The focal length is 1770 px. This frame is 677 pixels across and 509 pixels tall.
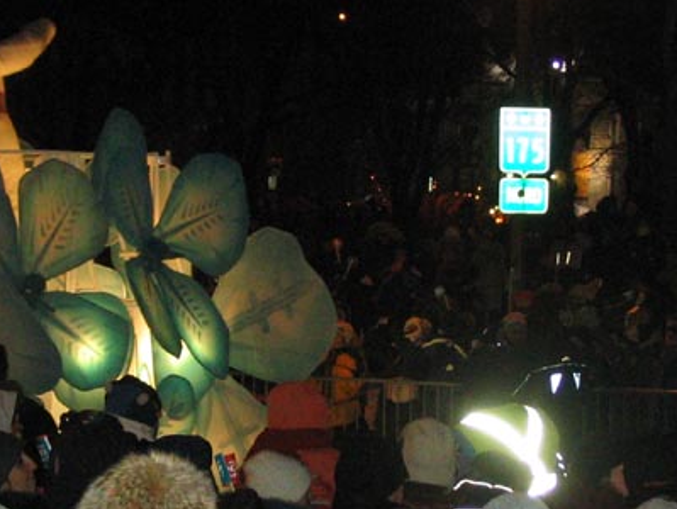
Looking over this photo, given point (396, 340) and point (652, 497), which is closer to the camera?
point (652, 497)

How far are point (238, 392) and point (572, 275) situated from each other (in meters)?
10.9

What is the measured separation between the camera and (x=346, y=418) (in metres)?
13.9

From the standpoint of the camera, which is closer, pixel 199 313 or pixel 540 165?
pixel 199 313

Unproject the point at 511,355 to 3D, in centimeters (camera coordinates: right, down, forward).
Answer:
(127, 75, 1312)

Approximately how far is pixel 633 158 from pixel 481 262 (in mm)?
18902

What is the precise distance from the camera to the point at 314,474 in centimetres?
820

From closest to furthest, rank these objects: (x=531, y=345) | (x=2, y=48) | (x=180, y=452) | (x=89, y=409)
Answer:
(x=180, y=452), (x=89, y=409), (x=2, y=48), (x=531, y=345)

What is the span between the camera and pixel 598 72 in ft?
120

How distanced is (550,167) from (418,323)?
9.20ft

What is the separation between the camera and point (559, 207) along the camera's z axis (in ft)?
94.0

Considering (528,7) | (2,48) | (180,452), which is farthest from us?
(528,7)

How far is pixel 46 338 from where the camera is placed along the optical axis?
950 cm

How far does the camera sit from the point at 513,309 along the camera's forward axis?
15836 mm

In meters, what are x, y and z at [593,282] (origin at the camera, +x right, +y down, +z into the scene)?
(2.51, 0.28, 17.59)

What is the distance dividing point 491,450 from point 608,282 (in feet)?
42.6

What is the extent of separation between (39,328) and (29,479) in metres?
3.77

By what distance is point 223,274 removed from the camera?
10846 millimetres

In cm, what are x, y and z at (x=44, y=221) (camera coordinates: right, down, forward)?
(-165, -19, 990)

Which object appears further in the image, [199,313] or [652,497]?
[199,313]

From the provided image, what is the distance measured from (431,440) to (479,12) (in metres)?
28.6

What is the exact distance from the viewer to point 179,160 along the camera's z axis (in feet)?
106

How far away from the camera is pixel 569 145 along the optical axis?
113ft
